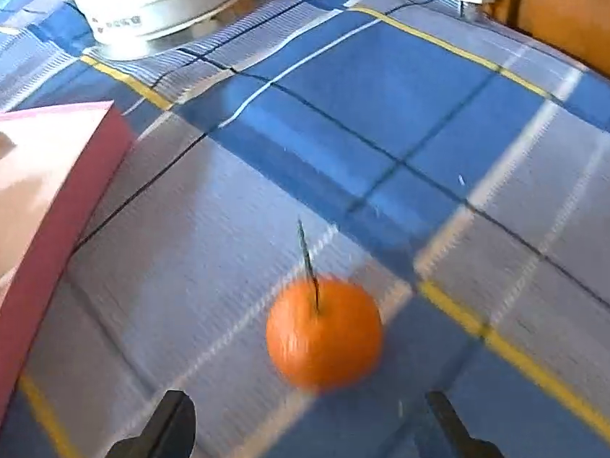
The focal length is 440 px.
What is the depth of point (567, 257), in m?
0.175
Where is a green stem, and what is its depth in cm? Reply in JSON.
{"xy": [307, 258], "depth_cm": 18.8}
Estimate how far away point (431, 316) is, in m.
0.172
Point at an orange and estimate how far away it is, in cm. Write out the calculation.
Pixel: (323, 327)
Endpoints: (266, 328), (382, 340)
Apparent size = sqrt((382 - 266)^2 + (340 - 328)^2) = 117 px
True size ≈ 3.9 cm
Depth = focal length * true size / apparent size = 440 * 3.9 / 117 = 14.7 cm
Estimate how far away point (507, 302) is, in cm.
17.0
